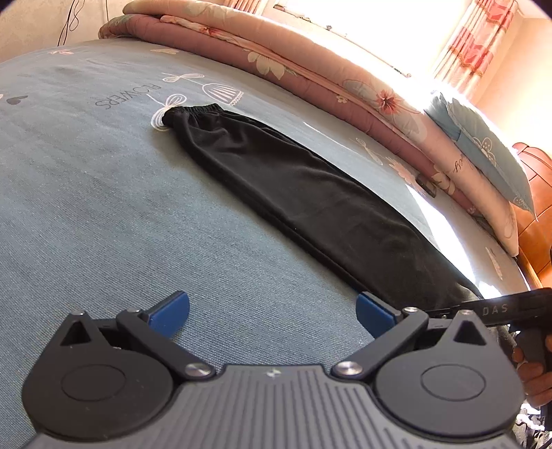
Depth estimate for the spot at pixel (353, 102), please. 68.3 centimetres.
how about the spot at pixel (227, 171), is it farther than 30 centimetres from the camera No.
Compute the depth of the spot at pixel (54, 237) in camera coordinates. 12.9 centimetres.
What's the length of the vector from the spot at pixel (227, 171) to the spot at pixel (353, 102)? 62.5 centimetres.
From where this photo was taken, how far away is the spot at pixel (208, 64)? 57.9 centimetres.
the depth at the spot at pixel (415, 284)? 27.1 centimetres.
